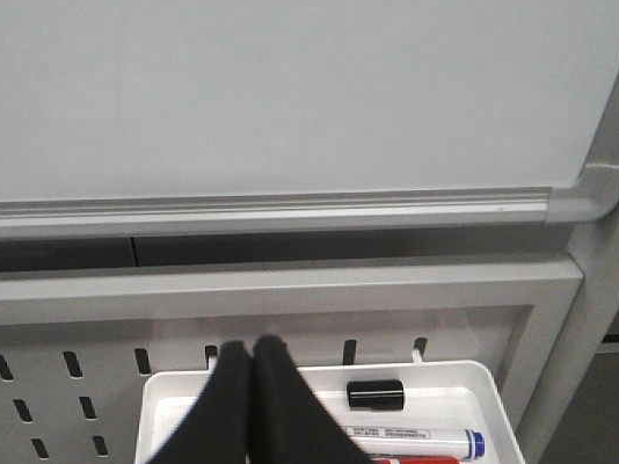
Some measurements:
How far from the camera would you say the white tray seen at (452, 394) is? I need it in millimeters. 352 millimeters
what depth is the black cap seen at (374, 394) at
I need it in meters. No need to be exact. 0.34 meters
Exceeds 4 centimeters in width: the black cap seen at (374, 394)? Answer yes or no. no
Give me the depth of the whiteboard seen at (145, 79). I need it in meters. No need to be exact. 0.23 meters
